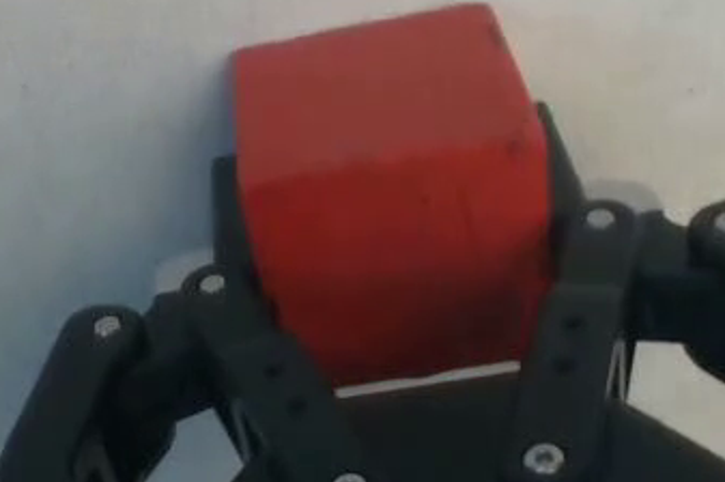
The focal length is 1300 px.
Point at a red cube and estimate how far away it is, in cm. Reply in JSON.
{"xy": [381, 134], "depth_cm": 20.5}
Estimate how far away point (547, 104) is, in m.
0.261
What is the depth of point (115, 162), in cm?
26.2
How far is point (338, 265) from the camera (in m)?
0.206
